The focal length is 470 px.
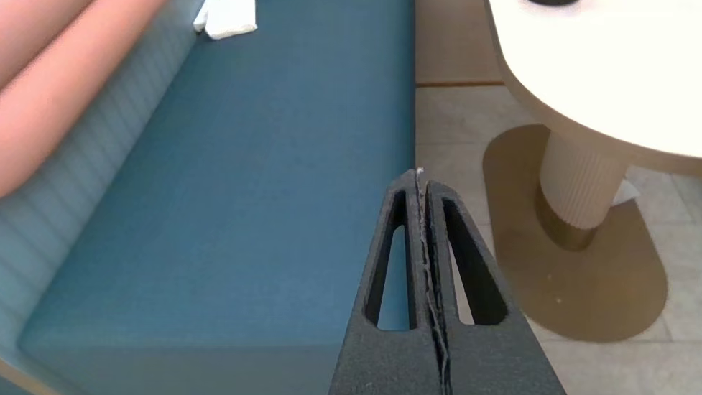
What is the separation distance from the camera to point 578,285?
1029mm

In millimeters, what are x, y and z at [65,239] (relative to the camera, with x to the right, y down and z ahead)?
(-379, 56, 638)

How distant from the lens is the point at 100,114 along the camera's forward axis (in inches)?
28.41

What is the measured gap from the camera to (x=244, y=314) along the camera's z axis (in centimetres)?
54.1

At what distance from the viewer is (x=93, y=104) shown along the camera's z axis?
70.9cm

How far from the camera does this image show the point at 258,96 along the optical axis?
82.5cm

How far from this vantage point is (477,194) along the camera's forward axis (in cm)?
127.4

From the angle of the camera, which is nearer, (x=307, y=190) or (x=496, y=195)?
(x=307, y=190)

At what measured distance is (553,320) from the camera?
980mm

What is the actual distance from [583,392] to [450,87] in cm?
107.6

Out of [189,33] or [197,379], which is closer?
[197,379]

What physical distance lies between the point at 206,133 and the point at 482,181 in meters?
0.809

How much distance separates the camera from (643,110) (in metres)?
0.352

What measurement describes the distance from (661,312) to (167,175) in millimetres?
1021

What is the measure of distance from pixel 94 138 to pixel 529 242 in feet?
3.072

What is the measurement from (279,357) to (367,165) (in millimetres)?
290

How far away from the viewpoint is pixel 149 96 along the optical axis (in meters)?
0.841

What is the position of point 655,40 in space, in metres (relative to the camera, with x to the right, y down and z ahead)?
(0.281, -0.145, 0.416)

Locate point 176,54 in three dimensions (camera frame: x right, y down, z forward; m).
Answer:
(-0.342, -0.281, 0.942)

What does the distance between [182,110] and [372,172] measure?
1.240ft

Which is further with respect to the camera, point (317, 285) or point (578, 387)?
point (578, 387)

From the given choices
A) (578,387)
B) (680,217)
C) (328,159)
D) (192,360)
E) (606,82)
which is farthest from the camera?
(680,217)

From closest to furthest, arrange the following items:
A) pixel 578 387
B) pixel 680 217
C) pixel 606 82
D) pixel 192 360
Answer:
1. pixel 606 82
2. pixel 192 360
3. pixel 578 387
4. pixel 680 217
